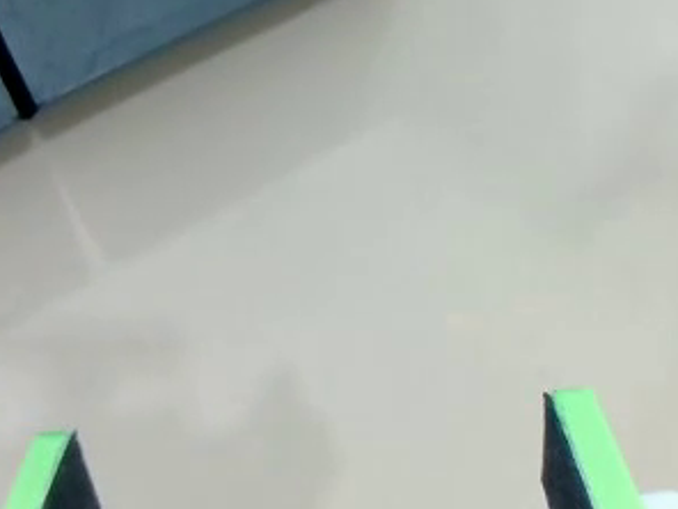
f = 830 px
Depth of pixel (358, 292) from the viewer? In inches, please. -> 15.9 in
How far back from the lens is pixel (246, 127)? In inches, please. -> 15.8 in
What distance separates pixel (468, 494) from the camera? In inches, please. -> 15.9 in
